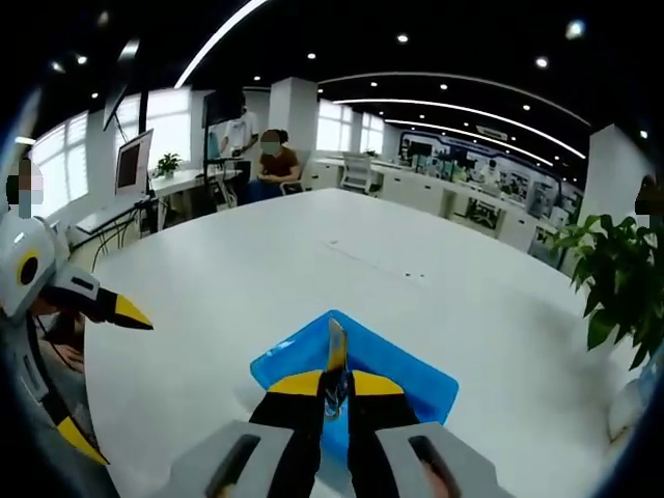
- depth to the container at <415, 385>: 0.2 m
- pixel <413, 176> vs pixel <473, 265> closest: pixel <473, 265>
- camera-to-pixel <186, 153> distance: 2.9 m
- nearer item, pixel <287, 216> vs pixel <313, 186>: pixel <287, 216>
